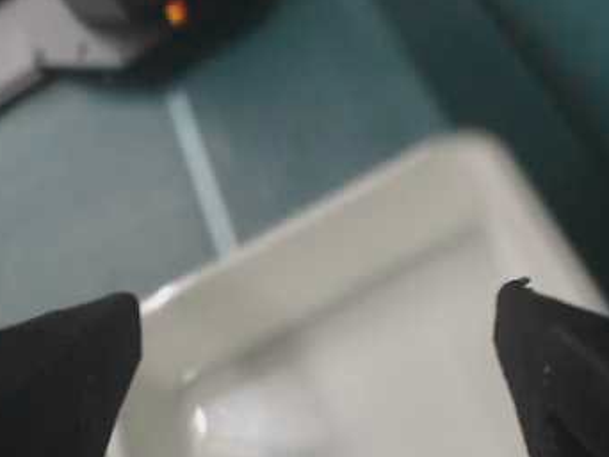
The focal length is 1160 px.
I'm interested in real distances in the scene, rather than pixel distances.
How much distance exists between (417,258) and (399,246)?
10 mm

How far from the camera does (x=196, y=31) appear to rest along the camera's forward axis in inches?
28.78

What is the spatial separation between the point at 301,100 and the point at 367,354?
0.18m

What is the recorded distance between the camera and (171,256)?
62.1cm

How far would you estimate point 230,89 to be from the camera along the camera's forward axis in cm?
68.4

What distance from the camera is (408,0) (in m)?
0.66

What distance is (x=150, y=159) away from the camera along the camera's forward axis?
67.7 cm

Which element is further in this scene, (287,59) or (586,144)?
(287,59)

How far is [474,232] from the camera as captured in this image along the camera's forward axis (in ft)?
1.78

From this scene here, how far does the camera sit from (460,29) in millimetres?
632

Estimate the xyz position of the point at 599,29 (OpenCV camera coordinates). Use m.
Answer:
(0.147, -0.100, 0.589)

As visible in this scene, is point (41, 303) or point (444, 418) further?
point (41, 303)

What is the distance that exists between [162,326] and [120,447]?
6.9 cm

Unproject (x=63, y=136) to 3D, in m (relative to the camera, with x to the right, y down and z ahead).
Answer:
(-0.151, -0.058, 0.727)

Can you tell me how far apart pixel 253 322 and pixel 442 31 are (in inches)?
7.83

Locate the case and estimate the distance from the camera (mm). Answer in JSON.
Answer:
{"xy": [376, 456], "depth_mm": 493}

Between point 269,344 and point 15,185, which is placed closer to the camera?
point 269,344

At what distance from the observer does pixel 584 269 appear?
507 millimetres
